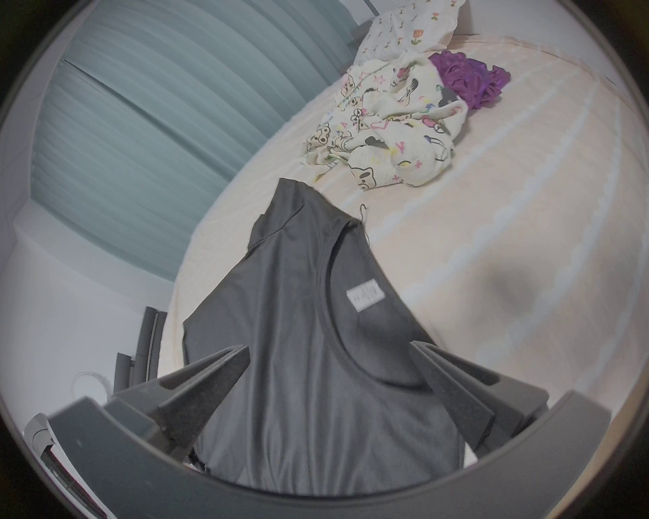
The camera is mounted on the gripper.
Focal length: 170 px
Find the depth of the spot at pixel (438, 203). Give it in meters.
0.158 m
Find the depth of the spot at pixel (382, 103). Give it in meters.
0.183 m
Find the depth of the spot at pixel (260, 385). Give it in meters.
0.192 m
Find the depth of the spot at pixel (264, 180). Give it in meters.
0.537 m
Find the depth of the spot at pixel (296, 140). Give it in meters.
0.544 m
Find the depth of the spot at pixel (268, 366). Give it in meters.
0.198 m
